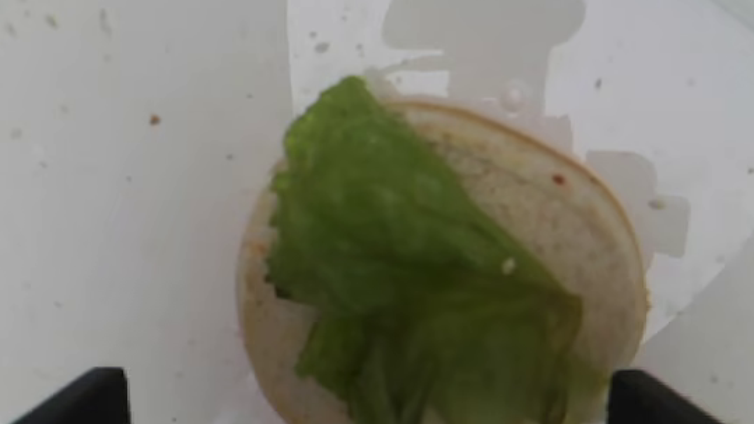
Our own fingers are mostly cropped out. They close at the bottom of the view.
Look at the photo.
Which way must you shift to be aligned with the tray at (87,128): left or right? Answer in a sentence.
Relative to my fingers, the tray at (87,128) is on my left.

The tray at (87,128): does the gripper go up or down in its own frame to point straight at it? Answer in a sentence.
In the gripper's frame, pointing straight at the tray at (87,128) requires the gripper to move up.

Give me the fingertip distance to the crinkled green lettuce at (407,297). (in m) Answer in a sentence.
Distance from the claw tips to the crinkled green lettuce at (407,297) is estimated at 0.03 metres.

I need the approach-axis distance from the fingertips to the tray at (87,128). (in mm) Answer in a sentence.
Only counting the approach direction, the tray at (87,128) is forward of the fingertip plane by 62 millimetres.

